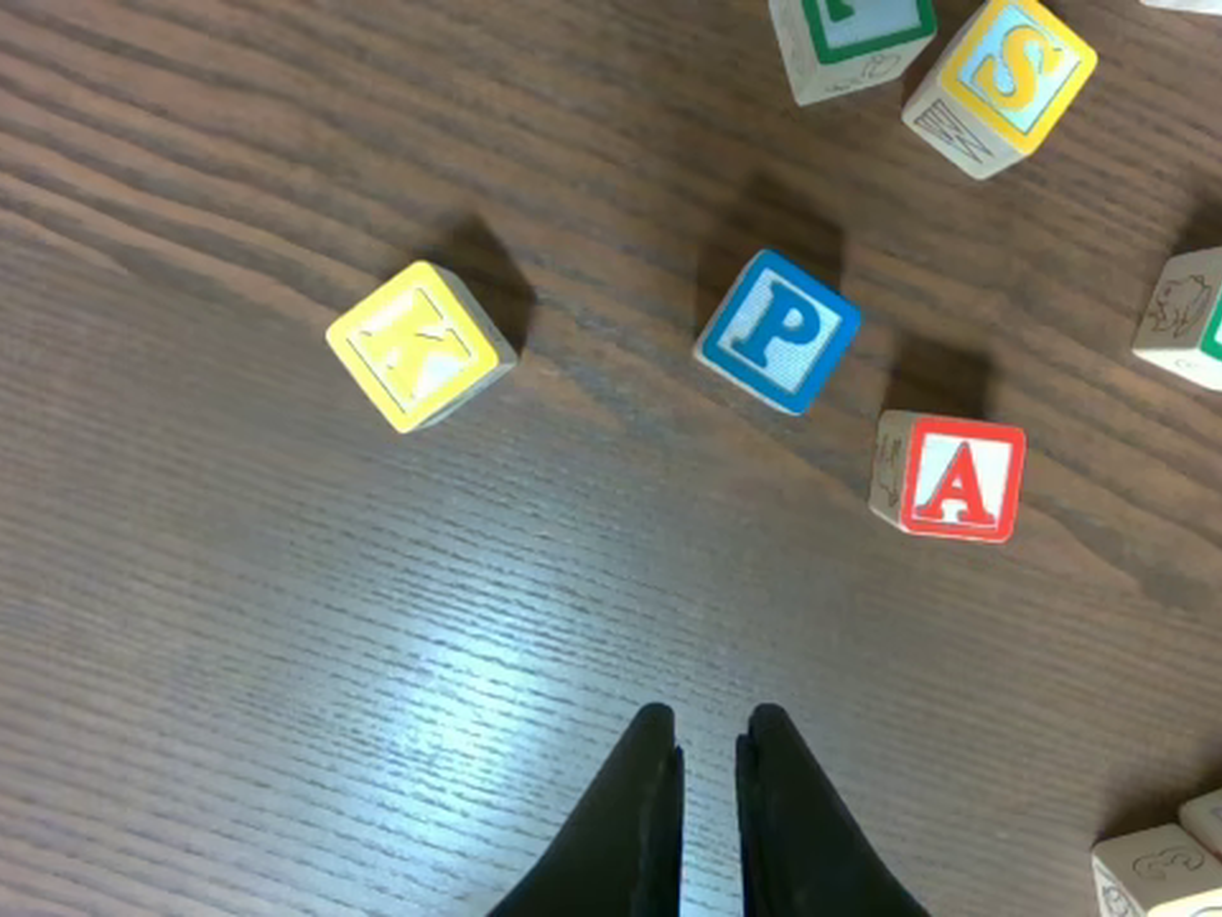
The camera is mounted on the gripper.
If someone behind the camera can't find the blue-lettered cube at pixel (780, 332), should I say check to the right or left of the yellow cube at pixel (418, 342)?
(A) right
(B) left
A
Sweeping your eyes across the image from left to right, which do you reach first, the yellow cube at pixel (418, 342) or the blue-lettered cube at pixel (780, 332)?
(A) the yellow cube
(B) the blue-lettered cube
A
